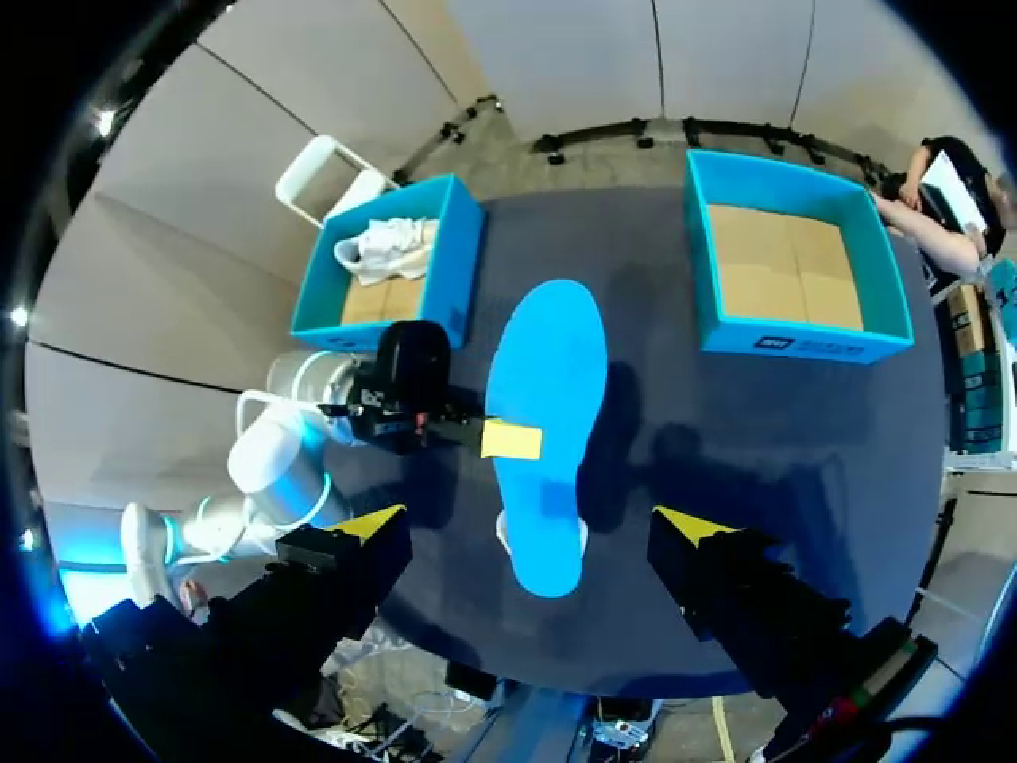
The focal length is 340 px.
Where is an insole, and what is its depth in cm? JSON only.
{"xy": [550, 412], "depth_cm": 23.3}
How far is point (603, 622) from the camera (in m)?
0.454
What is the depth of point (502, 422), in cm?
23.8
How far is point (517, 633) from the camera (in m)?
0.490
